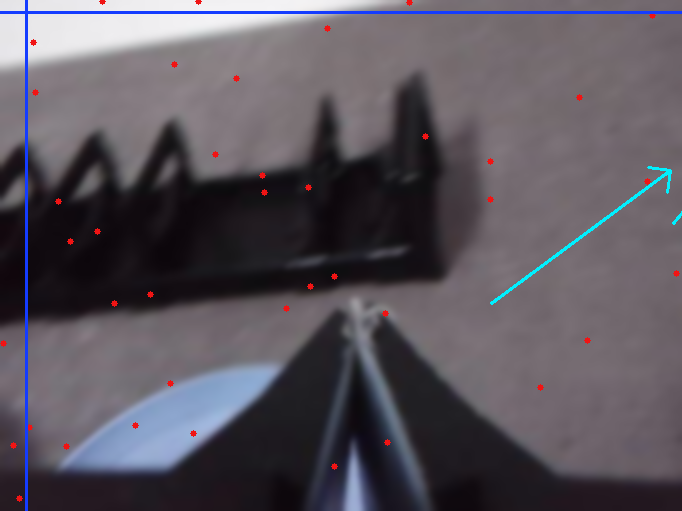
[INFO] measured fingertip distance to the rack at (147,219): 44.1 centimetres
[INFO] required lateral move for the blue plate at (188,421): left
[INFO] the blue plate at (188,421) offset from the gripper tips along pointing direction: 21.3 centimetres
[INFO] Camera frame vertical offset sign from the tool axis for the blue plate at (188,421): down
